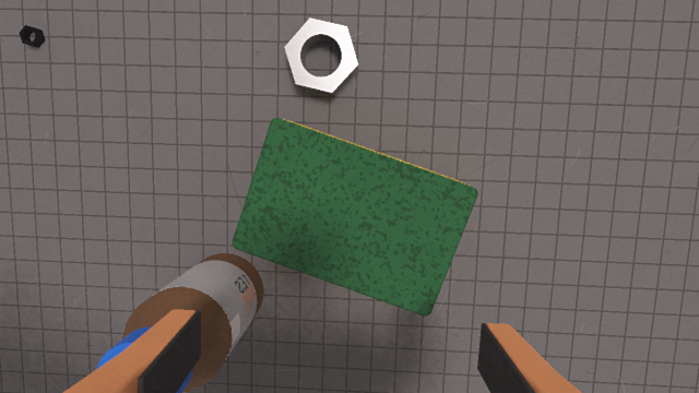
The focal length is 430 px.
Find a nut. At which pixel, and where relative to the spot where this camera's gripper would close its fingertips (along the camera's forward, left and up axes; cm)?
(307, 42), offset (7.8, 1.8, 12.2)

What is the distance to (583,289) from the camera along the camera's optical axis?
0.780 feet

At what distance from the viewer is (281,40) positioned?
0.23 m

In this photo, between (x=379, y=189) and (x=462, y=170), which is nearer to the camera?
(x=379, y=189)

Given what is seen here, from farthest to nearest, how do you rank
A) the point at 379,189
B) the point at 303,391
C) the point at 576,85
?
1. the point at 303,391
2. the point at 576,85
3. the point at 379,189

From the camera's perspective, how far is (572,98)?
0.23 meters

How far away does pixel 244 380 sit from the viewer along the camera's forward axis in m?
0.26

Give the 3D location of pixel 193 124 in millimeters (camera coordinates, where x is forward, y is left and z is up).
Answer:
(237, 85, 39)

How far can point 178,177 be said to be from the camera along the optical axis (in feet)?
0.79

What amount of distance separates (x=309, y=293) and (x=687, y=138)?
8.52 inches

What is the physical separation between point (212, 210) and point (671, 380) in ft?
0.90

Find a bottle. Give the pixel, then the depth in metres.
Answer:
(220, 304), 0.190 metres

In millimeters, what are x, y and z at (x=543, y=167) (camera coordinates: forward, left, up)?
(231, -103, 15)

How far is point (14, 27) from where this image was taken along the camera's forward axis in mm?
235

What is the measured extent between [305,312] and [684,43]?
0.24 m

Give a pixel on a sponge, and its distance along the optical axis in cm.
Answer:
(353, 216), 20.2 cm

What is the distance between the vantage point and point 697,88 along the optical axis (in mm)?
222

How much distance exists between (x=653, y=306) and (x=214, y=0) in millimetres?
288

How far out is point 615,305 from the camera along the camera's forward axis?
0.24 m

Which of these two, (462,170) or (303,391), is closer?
(462,170)
